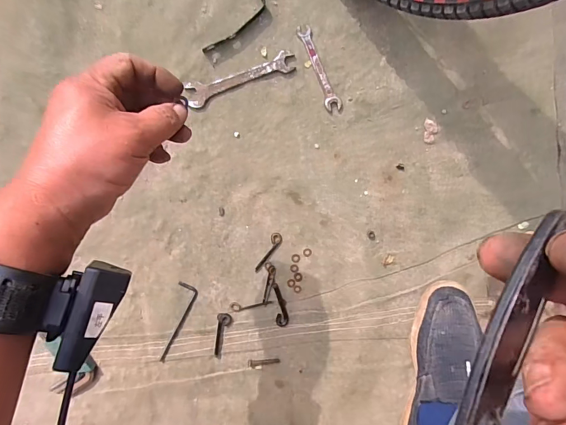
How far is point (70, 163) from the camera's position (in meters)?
0.23

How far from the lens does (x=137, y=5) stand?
47.1 centimetres

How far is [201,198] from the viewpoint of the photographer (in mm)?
515

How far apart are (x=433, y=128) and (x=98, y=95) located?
17.36 inches

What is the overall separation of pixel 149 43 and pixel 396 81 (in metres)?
0.33

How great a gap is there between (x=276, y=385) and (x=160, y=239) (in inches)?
10.64

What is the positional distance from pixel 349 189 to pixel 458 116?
0.609ft

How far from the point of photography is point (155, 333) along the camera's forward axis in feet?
1.72

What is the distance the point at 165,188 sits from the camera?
1.666 feet

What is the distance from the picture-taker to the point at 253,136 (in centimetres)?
51.2

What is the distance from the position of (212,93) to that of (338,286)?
318mm

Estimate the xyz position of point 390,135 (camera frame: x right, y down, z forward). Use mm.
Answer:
(149, -107, 530)

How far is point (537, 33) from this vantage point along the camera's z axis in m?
0.54

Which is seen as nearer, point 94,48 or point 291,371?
point 94,48

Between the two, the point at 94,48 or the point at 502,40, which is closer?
the point at 94,48

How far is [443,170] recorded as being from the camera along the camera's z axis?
55.2cm

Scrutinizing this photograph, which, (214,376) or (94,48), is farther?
(214,376)

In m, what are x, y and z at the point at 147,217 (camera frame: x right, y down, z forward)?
(-0.178, 0.007, 0.503)

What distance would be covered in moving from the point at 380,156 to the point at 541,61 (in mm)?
269

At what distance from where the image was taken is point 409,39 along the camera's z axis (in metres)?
0.52

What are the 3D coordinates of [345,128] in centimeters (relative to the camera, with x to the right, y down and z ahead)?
(8.6, -11.6, 52.6)
